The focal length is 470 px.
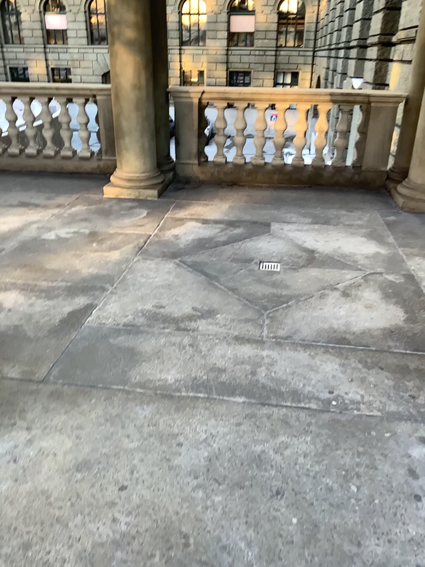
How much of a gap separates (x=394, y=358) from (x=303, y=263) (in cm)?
120

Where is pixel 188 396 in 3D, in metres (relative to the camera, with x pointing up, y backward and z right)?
(-0.52, -2.05, -0.10)

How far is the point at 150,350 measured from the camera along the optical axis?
2.37 meters

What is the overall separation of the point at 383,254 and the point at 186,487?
2506 mm

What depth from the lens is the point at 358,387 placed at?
2.11m

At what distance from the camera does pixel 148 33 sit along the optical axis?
176 inches

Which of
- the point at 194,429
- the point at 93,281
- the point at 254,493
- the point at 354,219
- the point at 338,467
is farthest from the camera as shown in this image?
the point at 354,219

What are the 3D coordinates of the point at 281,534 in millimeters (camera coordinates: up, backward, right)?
(-796, -1457, 216)

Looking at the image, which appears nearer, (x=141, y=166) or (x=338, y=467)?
(x=338, y=467)

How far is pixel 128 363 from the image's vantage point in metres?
2.26

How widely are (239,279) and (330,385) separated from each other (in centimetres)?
117

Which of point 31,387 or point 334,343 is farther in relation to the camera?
point 334,343

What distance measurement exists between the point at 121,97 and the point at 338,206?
2404mm

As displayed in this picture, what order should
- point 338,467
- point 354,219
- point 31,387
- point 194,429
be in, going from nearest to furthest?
point 338,467 → point 194,429 → point 31,387 → point 354,219

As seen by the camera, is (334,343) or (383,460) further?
(334,343)

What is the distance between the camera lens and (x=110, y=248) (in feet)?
11.8

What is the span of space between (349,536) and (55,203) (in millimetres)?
3961

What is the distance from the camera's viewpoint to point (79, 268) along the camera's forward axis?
3.25 meters

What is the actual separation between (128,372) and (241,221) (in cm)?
231

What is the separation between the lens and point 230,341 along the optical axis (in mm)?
2445

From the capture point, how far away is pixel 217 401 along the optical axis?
2021 millimetres

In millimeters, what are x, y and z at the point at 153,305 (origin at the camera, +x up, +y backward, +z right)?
(-168, -2785, -350)

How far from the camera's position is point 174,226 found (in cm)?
406
